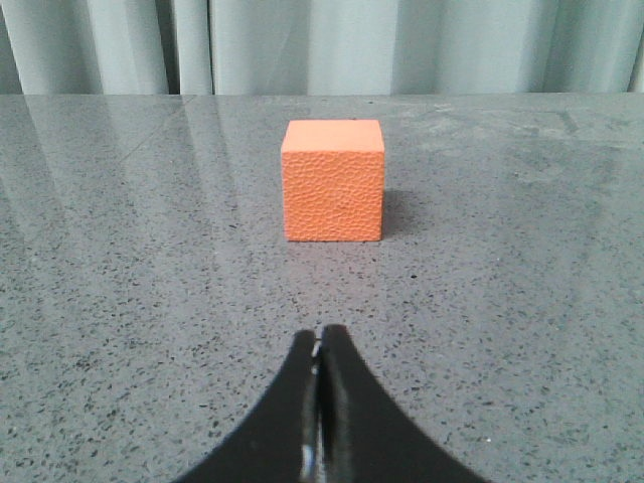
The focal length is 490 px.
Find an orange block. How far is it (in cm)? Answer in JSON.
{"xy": [332, 158], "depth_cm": 28.5}
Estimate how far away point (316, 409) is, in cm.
8.5
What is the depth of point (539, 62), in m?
0.64
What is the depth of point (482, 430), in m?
0.19
